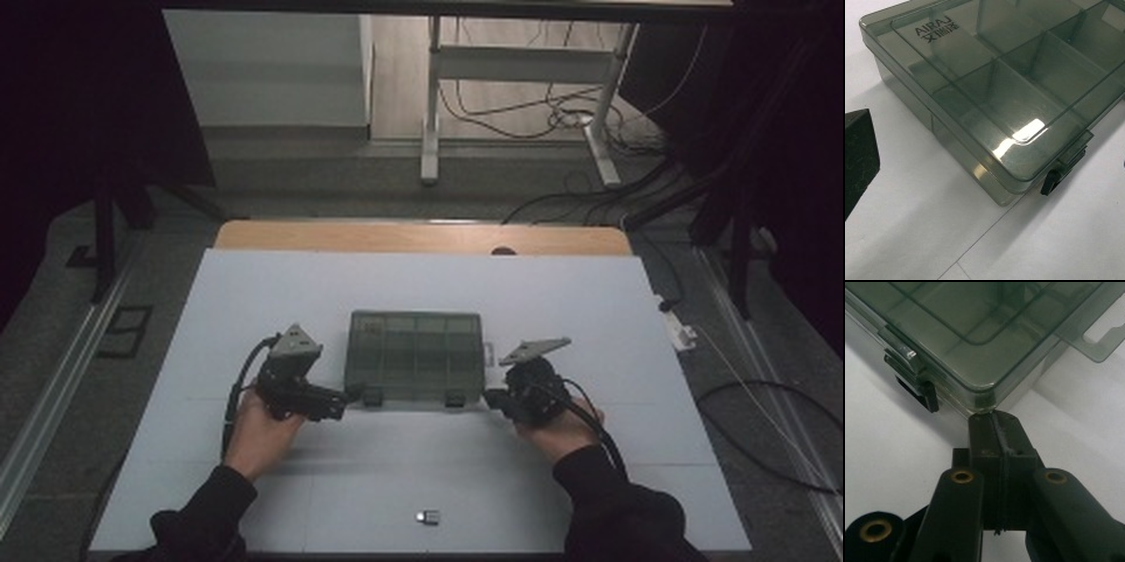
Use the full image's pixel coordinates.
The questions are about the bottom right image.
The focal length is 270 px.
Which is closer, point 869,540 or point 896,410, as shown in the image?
point 869,540

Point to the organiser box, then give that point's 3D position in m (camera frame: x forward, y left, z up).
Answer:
(964, 327), at (0.098, 0.008, 0.034)

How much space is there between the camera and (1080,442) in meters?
0.129

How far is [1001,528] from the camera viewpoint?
0.082 metres

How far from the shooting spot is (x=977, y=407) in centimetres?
9.8

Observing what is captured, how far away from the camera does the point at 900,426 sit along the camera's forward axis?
0.135 meters

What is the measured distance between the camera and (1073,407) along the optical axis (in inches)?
5.32

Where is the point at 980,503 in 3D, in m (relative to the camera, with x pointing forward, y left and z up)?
(0.062, 0.001, -0.019)

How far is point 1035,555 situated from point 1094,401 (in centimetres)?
8.7

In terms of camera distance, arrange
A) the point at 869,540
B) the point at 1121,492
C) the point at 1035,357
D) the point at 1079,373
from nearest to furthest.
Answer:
1. the point at 869,540
2. the point at 1035,357
3. the point at 1121,492
4. the point at 1079,373

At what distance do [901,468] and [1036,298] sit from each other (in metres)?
0.094

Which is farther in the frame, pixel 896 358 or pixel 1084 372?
pixel 1084 372

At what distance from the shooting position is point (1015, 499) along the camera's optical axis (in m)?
0.080

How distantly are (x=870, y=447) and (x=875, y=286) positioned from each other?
74mm

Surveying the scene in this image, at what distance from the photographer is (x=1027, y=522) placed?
0.264 feet

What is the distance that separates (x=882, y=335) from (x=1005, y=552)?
0.101m

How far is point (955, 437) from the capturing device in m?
0.132

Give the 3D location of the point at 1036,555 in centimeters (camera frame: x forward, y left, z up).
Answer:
(7.1, -1.3, -3.4)
